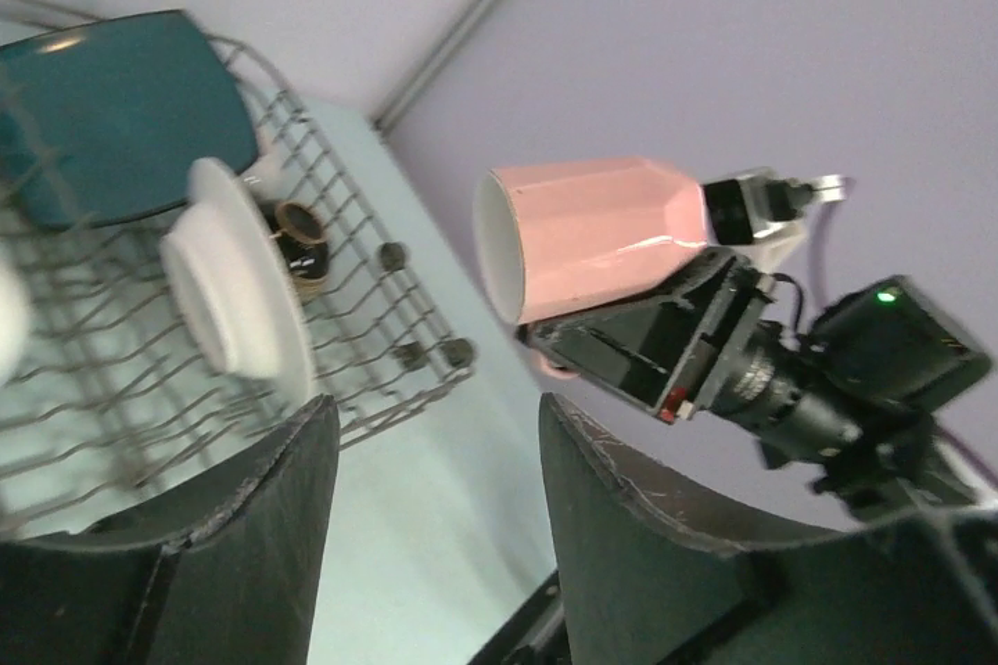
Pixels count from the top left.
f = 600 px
To be level with the mug at pixel x=589, y=227, the gripper must still advance 14.5 cm.
The sideways correction needed to align the end effector with the white plate at pixel x=222, y=256 is 13.1 cm left.
Laterally, the mug at pixel x=589, y=227 lies away from the gripper tips by 7.4 cm right.
As far as I can tell, the dish rack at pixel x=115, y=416 is 40.3 cm from the camera.
The off-center distance of the dish rack from the gripper centerline is 22.2 cm left.
